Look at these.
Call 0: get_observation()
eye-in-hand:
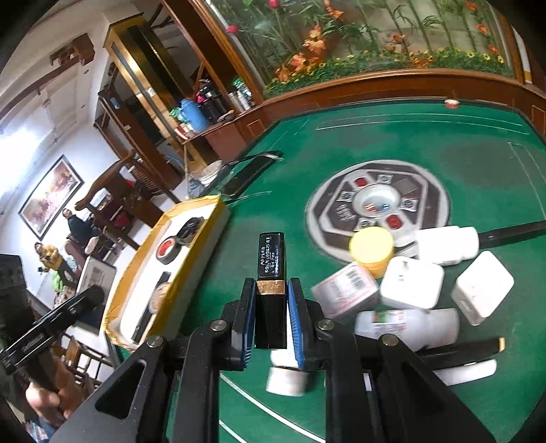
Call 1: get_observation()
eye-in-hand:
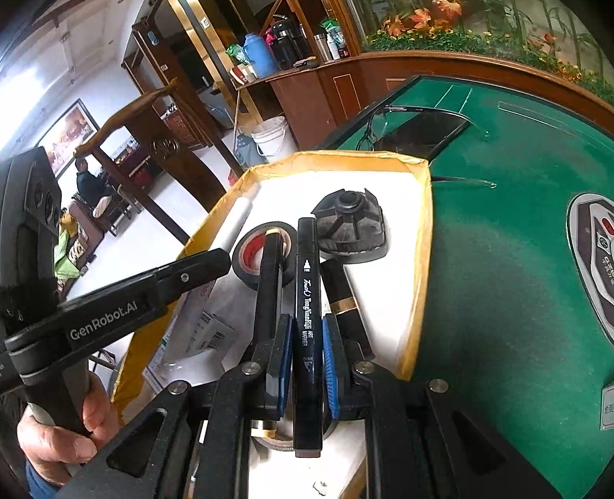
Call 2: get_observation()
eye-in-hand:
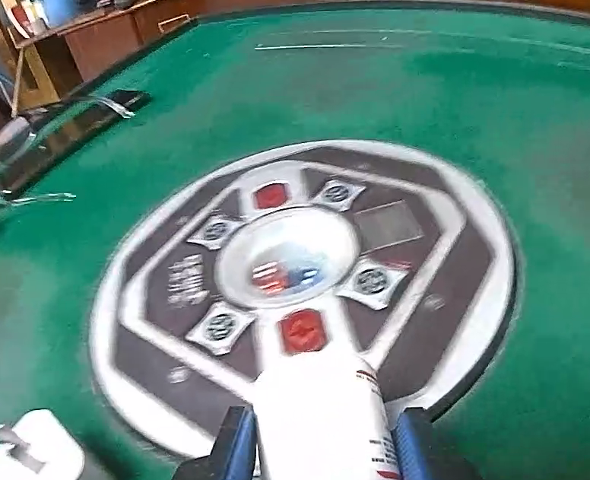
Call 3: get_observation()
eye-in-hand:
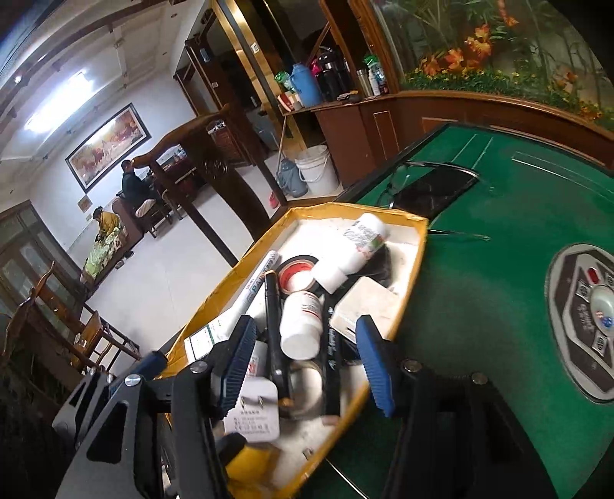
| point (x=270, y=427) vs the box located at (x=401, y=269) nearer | point (x=270, y=427) |
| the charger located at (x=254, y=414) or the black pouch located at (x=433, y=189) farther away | the black pouch |
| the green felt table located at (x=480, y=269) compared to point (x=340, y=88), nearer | the green felt table located at (x=480, y=269) |
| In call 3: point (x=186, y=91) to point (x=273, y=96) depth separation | 62.3 inches |
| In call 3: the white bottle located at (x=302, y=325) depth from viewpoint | 7.1 inches |
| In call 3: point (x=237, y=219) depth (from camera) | 91.4 inches |
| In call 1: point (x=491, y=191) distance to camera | 6.9 inches |
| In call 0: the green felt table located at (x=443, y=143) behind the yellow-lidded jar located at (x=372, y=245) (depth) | 2.9 inches |
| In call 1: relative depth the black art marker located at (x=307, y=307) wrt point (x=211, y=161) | -101.4 inches |
